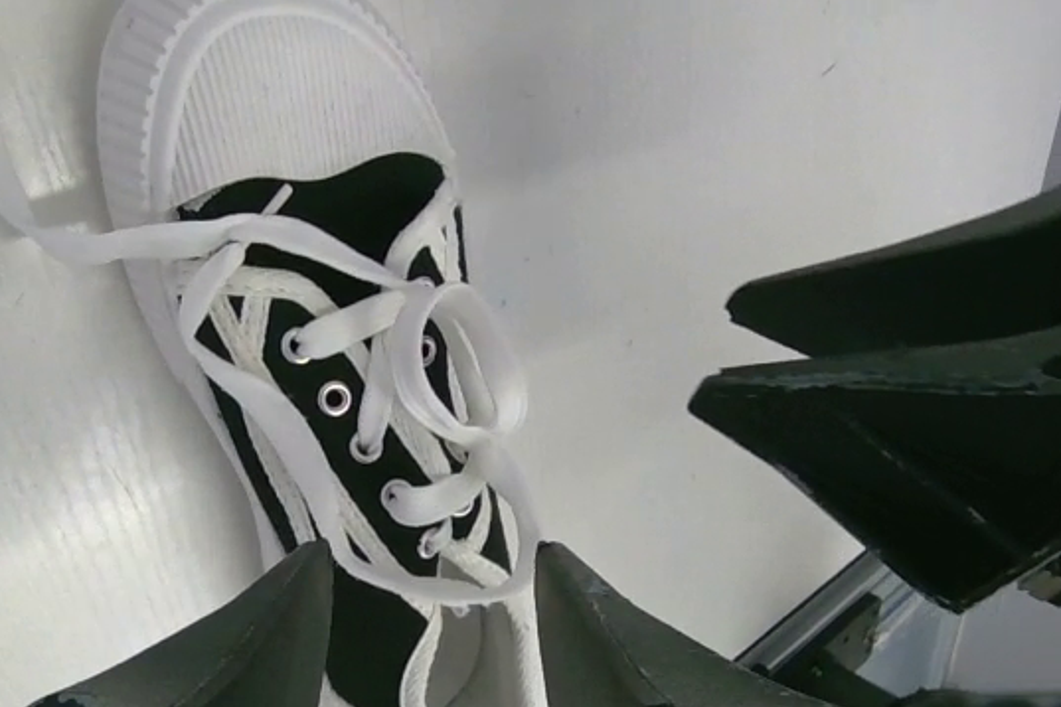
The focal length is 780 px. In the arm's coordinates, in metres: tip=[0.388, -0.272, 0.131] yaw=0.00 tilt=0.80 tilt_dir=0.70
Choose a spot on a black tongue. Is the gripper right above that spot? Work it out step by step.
Black tongue: pixel (362, 206)
Where the gripper would land: (297, 471)
Gap right in the image: about 0.033 m
Gap up in the image: about 0.059 m
Image right, in the arm's axes = (cos(yaw), sin(yaw)) = (cos(0.00), sin(0.00)) = (1.000, 0.000)
Image up, in the arm's axes = (-sin(yaw), cos(yaw)) = (0.000, 1.000)
Move = gap right * image right + gap up * image up = 0.033 * (1.000, 0.000) + 0.059 * (0.000, 1.000) = (0.033, 0.059) m
New position = tip + move = (0.388, -0.272) + (0.033, 0.059) = (0.421, -0.213) m
Distance to move = sqrt(0.033^2 + 0.059^2) = 0.068 m
Lined up (within 0.02 m)? 0.068 >= 0.02, so no
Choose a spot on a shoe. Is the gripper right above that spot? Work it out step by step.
Shoe: pixel (279, 170)
Where the gripper would land: (297, 471)
Gap right in the image: about 0.010 m, ignoring height (the point only appears left of the landing spot because of the viewpoint)
Gap up in the image: about 0.068 m
Image right, in the arm's axes = (cos(yaw), sin(yaw)) = (cos(0.00), sin(0.00)) = (1.000, 0.000)
Image up, in the arm's axes = (-sin(yaw), cos(yaw)) = (0.000, 1.000)
Move = gap right * image right + gap up * image up = 0.010 * (1.000, 0.000) + 0.068 * (0.000, 1.000) = (0.010, 0.068) m
New position = tip + move = (0.388, -0.272) + (0.010, 0.068) = (0.398, -0.204) m
Distance to move = sqrt(0.010^2 + 0.068^2) = 0.069 m
Lined up (within 0.02 m)? 0.069 >= 0.02, so no
